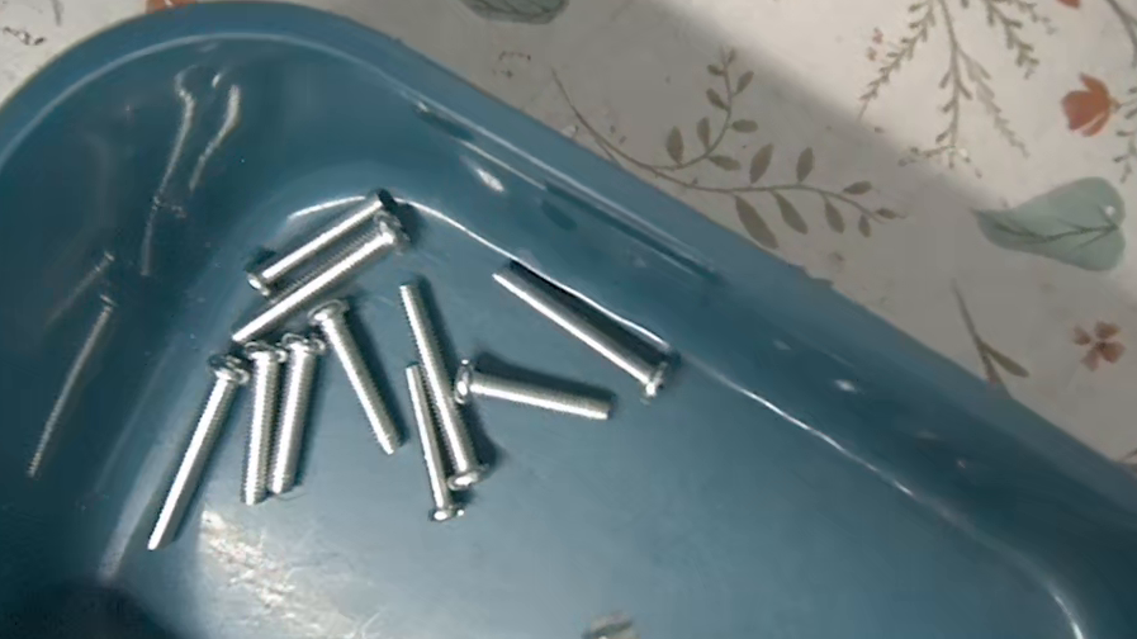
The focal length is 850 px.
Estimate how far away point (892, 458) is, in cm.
18.9
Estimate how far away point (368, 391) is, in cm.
18.8
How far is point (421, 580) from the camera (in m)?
0.193
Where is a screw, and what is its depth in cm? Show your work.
Location: (231, 370)
Edges: (146, 545), (236, 355)
Size in pixels = sqrt((236 - 146)^2 + (545 - 355)^2) = 210 px
Actual size: about 4.6 cm
Depth = focal length * actual size / size in pixels = 850 * 4.6 / 210 = 18.6 cm
